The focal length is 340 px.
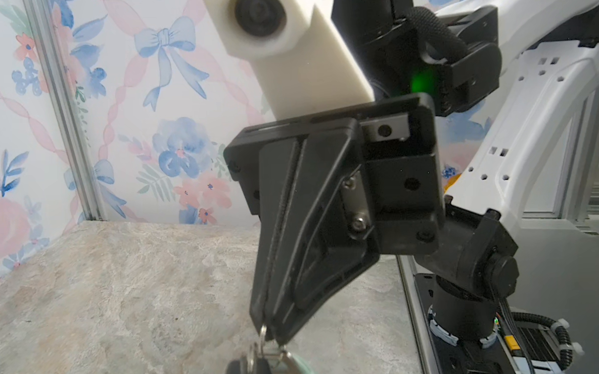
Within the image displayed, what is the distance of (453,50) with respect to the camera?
238mm

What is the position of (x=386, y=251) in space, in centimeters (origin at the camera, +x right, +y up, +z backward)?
(4.1, -3.0, -17.9)

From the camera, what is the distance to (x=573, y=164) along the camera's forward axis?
2.097 feet

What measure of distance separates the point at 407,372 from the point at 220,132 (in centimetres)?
51.7

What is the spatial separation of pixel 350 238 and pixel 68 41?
805 millimetres

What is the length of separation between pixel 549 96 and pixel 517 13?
118 millimetres

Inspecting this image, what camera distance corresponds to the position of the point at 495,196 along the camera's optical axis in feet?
1.22

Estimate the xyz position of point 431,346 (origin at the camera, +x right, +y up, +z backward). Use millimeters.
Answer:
(148, -172, -424)

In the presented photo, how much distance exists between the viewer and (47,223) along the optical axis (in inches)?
27.13

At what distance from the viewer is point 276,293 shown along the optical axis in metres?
0.12

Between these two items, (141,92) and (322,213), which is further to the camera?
(141,92)

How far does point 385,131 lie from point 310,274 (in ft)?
0.23

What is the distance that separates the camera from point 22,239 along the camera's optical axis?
632mm

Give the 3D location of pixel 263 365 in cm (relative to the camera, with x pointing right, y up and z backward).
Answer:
(-1.0, -4.3, -8.9)

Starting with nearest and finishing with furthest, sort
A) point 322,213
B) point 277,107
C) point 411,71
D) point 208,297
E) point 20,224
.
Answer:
point 322,213
point 277,107
point 411,71
point 208,297
point 20,224

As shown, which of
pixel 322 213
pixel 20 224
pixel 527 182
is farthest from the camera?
pixel 20 224

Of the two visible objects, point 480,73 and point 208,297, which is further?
point 208,297

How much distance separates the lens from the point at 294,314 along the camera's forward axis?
12.4cm

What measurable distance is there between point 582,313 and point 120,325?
1.950ft

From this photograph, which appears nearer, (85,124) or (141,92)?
(141,92)

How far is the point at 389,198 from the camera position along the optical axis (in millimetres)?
171

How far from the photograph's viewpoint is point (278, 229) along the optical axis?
0.13m

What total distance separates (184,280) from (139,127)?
0.37 meters
